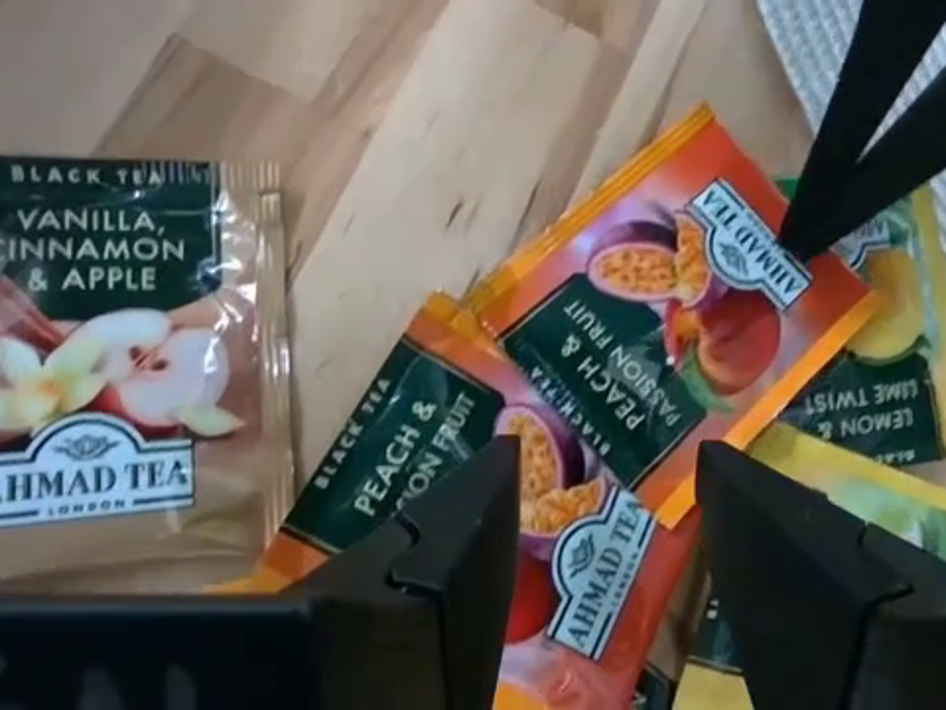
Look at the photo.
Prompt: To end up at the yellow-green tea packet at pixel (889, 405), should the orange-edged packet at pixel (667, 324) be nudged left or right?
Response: right

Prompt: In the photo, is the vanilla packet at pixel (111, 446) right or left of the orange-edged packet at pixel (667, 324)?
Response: left

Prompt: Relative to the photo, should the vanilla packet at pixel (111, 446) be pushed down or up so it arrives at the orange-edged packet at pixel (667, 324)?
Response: up

